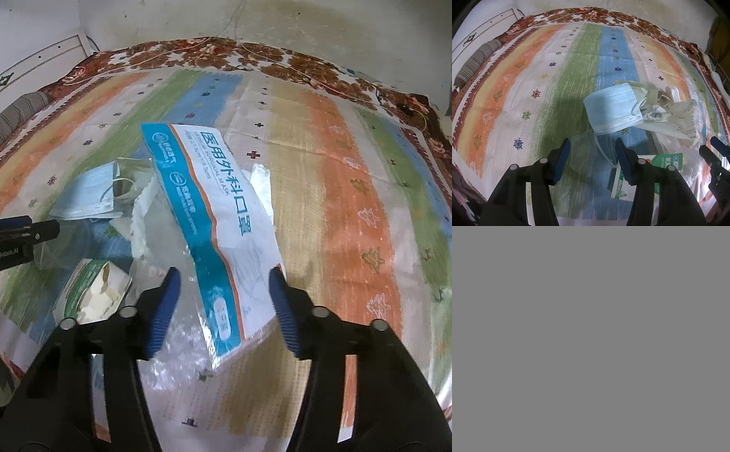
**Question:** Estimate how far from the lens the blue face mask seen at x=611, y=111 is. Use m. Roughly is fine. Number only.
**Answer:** 0.15

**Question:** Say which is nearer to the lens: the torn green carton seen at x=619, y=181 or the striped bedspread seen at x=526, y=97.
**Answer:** torn green carton

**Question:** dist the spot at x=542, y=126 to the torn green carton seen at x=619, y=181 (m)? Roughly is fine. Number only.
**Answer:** 0.16

